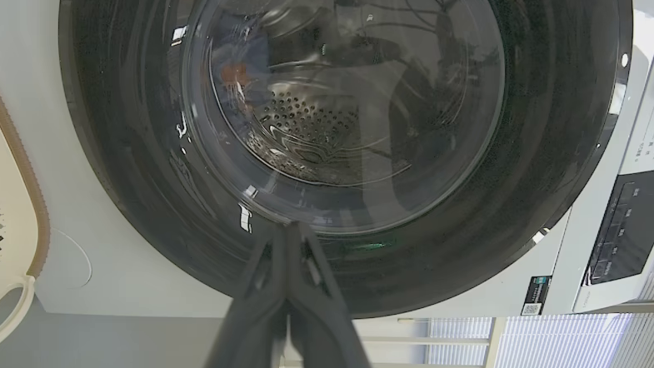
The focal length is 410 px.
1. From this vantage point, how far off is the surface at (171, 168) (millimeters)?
Along the camera's viewing axis, the surface at (171, 168) is 372 millimetres out.
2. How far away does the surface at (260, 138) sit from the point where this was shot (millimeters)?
As far as I can tell, the surface at (260, 138) is 407 millimetres from the camera.
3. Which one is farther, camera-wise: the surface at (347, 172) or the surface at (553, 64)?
Comparing how far the surface at (347, 172) and the surface at (553, 64) are from the camera, the farther is the surface at (347, 172).
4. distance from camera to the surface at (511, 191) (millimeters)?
Seen from the camera, the surface at (511, 191) lies at a depth of 372 millimetres.
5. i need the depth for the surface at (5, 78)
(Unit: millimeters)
Relative to the camera, the surface at (5, 78) sits at a depth of 357 millimetres.
